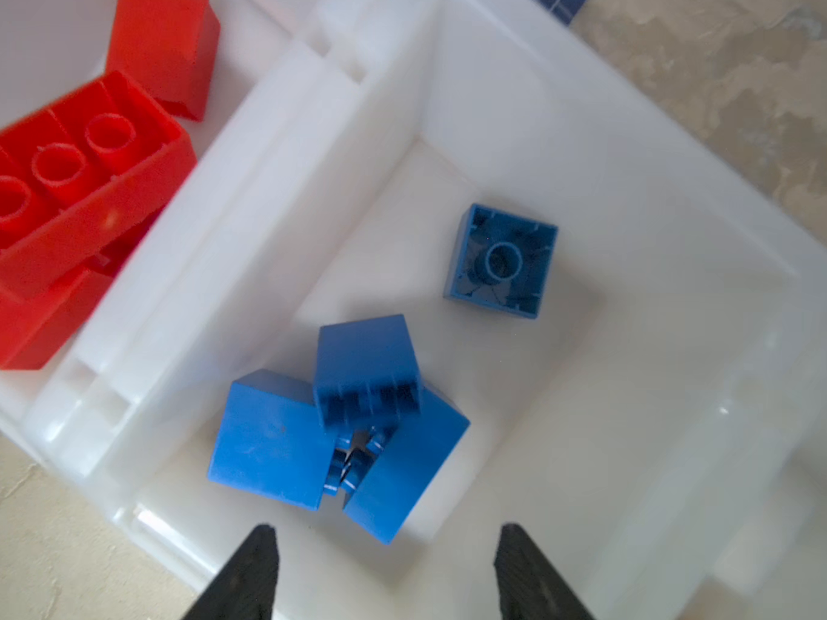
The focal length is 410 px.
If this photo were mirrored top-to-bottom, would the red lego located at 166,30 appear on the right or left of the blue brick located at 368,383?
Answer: Left
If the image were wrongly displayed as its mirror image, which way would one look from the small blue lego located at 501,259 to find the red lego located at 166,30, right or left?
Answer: Right
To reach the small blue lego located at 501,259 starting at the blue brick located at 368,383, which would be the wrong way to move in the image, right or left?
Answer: Left
